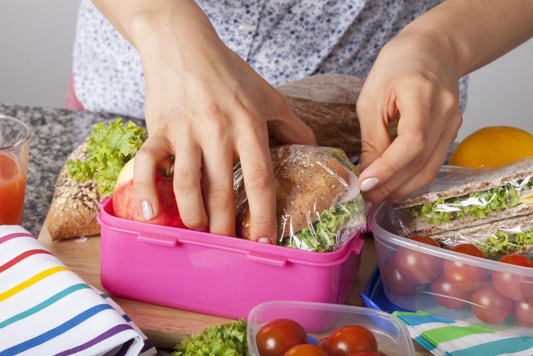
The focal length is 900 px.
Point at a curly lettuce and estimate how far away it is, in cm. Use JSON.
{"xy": [327, 228], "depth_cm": 60.8}
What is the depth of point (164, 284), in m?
0.634
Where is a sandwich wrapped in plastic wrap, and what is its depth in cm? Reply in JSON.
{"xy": [309, 198], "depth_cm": 61.6}
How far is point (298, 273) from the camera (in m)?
0.605
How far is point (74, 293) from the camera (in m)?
0.595
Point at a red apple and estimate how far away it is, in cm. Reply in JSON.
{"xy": [163, 194], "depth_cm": 62.0}
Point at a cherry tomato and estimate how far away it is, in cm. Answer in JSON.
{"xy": [418, 262], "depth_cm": 63.4}
